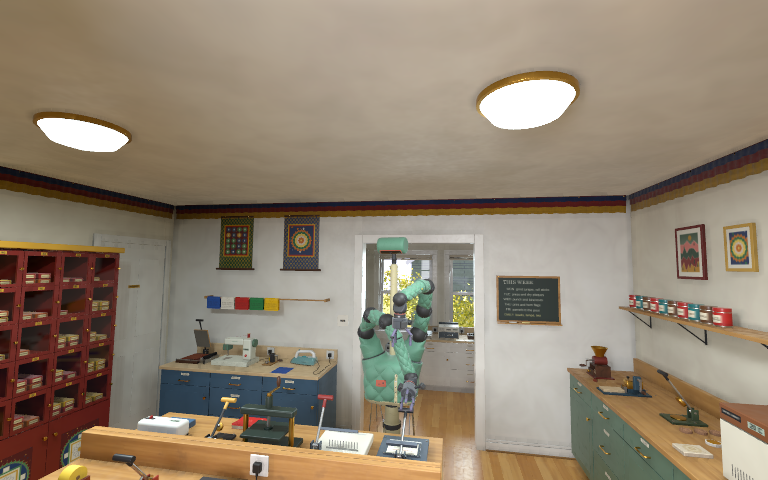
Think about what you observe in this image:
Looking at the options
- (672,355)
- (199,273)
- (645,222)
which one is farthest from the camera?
(199,273)

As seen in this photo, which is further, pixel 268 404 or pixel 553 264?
pixel 553 264

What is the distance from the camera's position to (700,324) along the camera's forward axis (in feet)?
7.289

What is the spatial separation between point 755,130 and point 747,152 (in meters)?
0.306

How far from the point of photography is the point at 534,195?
138.58 inches

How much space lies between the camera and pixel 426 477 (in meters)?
1.418

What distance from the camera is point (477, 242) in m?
3.667

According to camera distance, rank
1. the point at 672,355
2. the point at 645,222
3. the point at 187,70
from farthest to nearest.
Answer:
the point at 645,222 → the point at 672,355 → the point at 187,70

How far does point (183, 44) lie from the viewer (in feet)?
3.827

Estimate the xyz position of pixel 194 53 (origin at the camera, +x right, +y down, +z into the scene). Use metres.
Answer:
(-0.643, -0.633, 1.215)

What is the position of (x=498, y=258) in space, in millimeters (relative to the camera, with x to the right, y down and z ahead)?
(1162, 188, 3635)

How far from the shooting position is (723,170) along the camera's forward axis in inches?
88.41

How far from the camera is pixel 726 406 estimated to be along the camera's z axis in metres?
1.585

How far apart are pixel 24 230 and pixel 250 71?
111.16 inches

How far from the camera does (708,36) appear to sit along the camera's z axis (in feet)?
3.602

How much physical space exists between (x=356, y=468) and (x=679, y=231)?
9.220 ft

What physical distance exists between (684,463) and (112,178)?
424.8 cm

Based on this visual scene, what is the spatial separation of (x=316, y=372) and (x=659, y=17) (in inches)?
131.92

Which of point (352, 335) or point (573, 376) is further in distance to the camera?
point (352, 335)

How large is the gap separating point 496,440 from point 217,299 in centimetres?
327.4

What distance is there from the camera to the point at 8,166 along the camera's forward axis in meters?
2.669

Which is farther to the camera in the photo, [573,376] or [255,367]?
[255,367]

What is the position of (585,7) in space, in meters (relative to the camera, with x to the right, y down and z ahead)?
(0.552, -0.637, 0.982)
